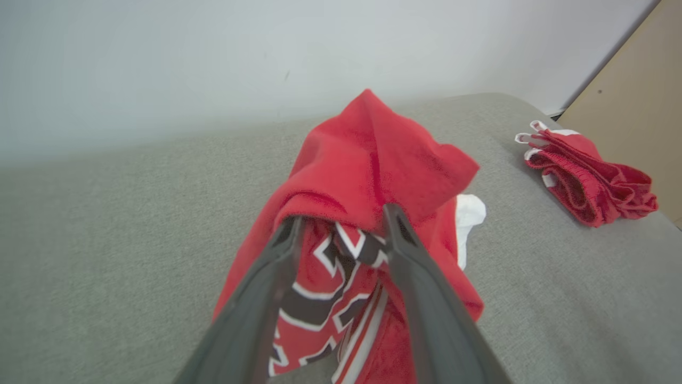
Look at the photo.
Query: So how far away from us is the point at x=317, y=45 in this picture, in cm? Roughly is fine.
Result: 38 cm
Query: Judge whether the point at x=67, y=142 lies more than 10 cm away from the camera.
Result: Yep
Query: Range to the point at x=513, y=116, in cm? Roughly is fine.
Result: 44 cm
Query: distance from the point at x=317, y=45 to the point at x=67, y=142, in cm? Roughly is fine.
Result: 36 cm
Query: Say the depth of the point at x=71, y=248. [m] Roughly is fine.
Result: 0.18 m
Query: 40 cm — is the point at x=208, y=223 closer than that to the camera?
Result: Yep
